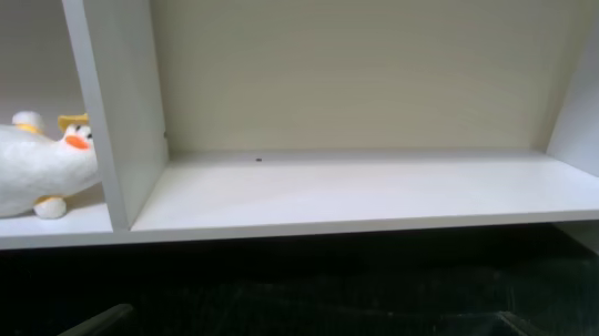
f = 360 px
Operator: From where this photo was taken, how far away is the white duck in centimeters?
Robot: That's 28.2 centimetres.
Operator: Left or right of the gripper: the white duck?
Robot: Left!
